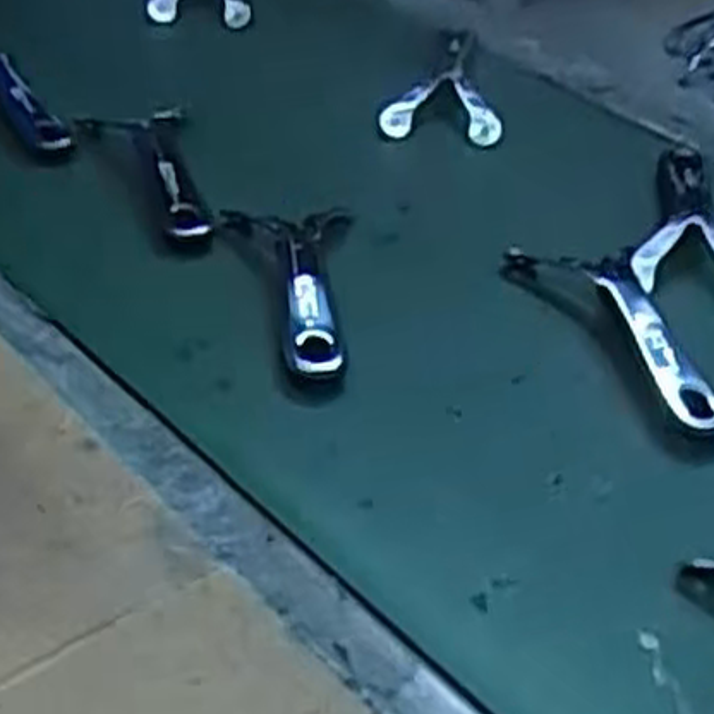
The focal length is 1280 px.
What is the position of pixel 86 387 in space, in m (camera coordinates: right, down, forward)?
(-0.151, 0.017, 0.708)

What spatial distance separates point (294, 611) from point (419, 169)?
0.505 m

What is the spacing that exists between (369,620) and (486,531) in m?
0.075

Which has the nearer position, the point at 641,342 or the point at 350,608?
the point at 350,608

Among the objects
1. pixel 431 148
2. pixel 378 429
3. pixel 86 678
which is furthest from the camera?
pixel 431 148

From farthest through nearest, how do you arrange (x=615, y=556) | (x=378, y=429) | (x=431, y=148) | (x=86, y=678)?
(x=431, y=148) > (x=378, y=429) > (x=615, y=556) > (x=86, y=678)

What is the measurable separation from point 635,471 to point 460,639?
150 millimetres

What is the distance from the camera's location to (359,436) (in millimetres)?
670

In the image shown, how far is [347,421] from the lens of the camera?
0.683 metres

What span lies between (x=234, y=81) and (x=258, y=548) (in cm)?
77.5

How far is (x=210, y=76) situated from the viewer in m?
1.288

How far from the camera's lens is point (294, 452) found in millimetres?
664

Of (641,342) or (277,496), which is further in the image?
(641,342)

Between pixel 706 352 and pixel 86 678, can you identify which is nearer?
pixel 86 678

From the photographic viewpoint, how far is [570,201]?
1038 millimetres

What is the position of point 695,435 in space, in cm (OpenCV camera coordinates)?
(17.7, 4.2, 67.3)

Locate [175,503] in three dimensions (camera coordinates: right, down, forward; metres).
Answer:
(-0.090, 0.073, 0.627)

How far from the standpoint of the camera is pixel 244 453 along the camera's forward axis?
67.0 centimetres

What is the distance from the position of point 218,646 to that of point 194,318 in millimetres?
248

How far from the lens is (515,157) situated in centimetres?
100.1

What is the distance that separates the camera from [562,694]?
536mm

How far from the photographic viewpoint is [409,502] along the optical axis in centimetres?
62.2
